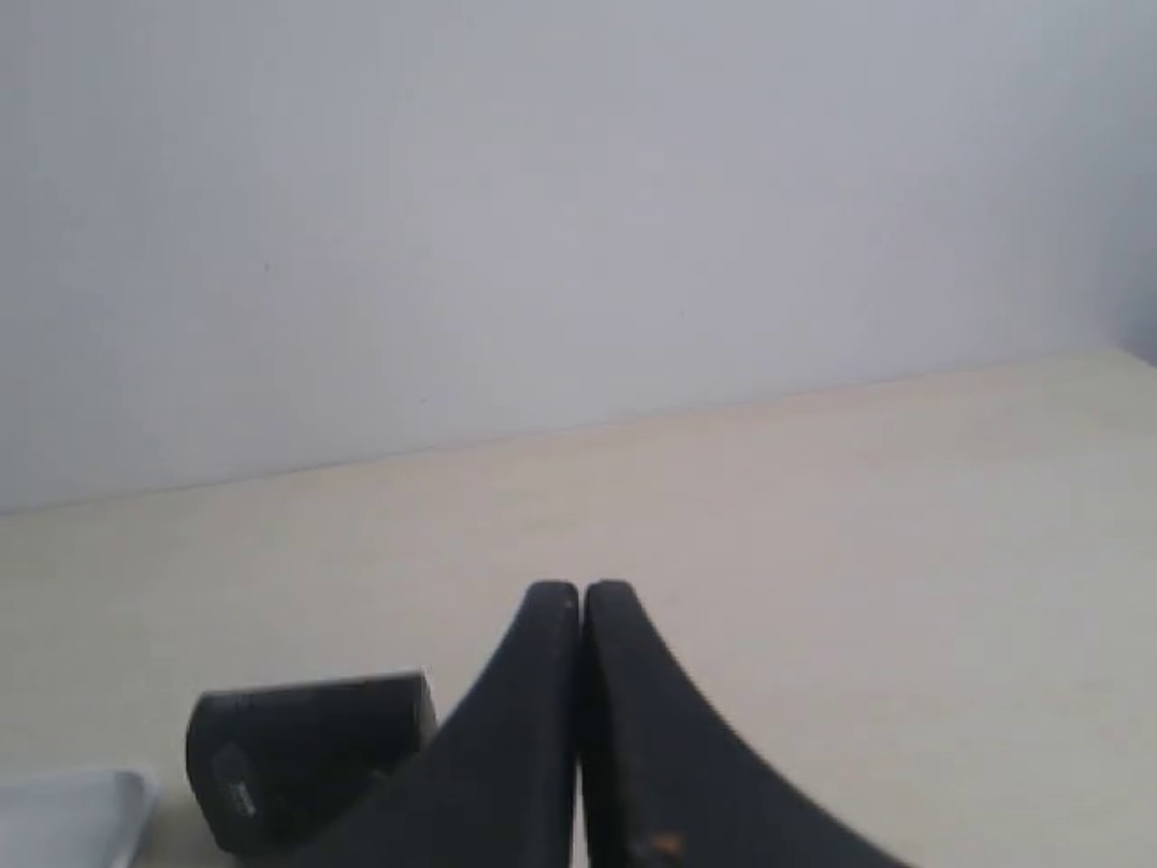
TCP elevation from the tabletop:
230 mm
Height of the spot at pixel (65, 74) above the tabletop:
307 mm
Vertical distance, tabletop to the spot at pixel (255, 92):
280 mm
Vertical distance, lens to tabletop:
310 mm
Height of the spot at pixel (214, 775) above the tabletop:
51 mm
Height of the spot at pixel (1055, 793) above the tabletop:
0 mm
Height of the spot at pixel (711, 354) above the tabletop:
48 mm
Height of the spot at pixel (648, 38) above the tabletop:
279 mm
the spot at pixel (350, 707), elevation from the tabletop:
64 mm
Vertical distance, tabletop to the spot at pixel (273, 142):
248 mm
